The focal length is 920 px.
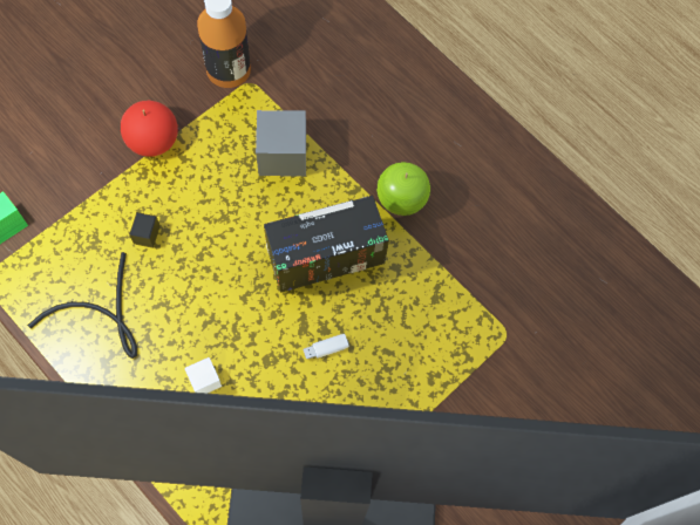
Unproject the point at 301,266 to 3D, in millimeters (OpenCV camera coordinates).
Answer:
(-53, 5, 1030)

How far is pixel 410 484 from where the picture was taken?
2.582 ft

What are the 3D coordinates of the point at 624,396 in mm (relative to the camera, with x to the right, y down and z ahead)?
(315, 154, 1053)

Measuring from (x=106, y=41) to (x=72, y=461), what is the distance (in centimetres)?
61.7

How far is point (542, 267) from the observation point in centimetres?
111.0

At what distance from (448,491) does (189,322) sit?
0.399 meters

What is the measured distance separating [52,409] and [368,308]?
0.522 meters

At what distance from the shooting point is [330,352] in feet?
3.452

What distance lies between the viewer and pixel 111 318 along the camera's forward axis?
106.2 centimetres

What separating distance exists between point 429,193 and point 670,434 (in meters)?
0.578

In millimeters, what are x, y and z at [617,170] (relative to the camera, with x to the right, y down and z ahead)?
(649, -224, 2232)

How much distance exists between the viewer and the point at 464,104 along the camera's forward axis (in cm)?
119.2

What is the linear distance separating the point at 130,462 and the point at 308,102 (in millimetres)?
563

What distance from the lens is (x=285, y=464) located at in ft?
2.428

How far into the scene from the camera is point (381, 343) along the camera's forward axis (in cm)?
106.7

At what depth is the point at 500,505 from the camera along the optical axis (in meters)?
0.864

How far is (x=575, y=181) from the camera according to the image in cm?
115.6

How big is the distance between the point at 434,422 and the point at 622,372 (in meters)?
0.565
